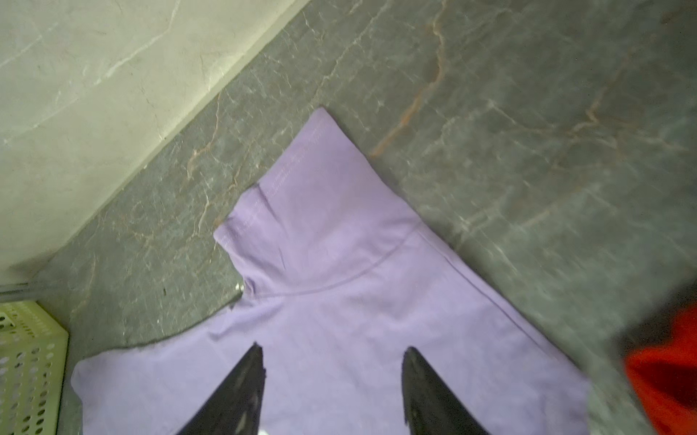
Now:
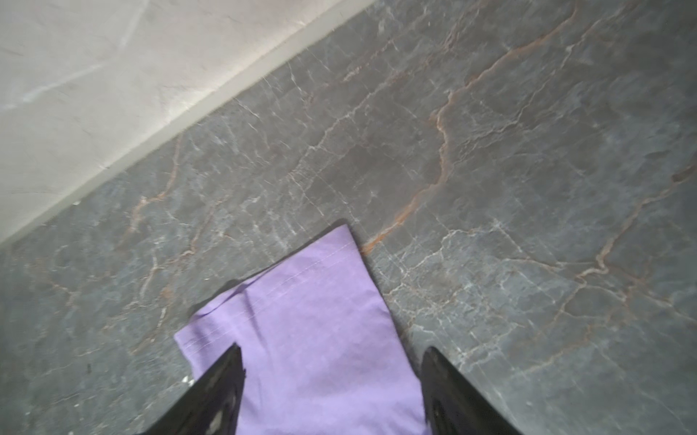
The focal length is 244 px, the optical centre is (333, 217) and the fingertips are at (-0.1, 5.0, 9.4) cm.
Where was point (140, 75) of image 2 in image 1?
[186, 44]
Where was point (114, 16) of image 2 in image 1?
out of view
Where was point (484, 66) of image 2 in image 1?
out of view
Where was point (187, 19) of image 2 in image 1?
out of view
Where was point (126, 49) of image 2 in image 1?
[175, 20]
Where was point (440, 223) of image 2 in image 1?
[440, 115]
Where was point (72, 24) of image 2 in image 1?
[138, 3]
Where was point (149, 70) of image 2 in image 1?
[192, 38]
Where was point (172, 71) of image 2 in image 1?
[210, 38]
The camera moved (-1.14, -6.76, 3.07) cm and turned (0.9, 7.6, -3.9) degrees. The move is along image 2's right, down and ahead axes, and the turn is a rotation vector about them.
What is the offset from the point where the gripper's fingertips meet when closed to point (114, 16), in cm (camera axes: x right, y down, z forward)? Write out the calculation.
In image 1: out of view, so can't triangulate
Depth ≈ 17.4 cm
Right of the camera ≈ -15.6 cm
Down from the camera ≈ -13.5 cm
Offset = (right, down, depth) − fingertips = (-15.6, -13.5, 17.4) − (-0.1, 5.0, 9.4) = (-15.5, -18.5, 8.0) cm
Would the fingertips close on that exact spot? no
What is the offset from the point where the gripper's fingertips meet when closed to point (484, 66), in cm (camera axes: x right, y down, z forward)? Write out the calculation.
In image 1: out of view, so can't triangulate
Depth ≈ 16.2 cm
Right of the camera ≈ 10.1 cm
Down from the camera ≈ -9.4 cm
Offset = (right, down, depth) − fingertips = (10.1, -9.4, 16.2) − (-0.1, 5.0, 9.4) = (10.2, -14.4, 6.8) cm
Would the fingertips close on that exact spot? no
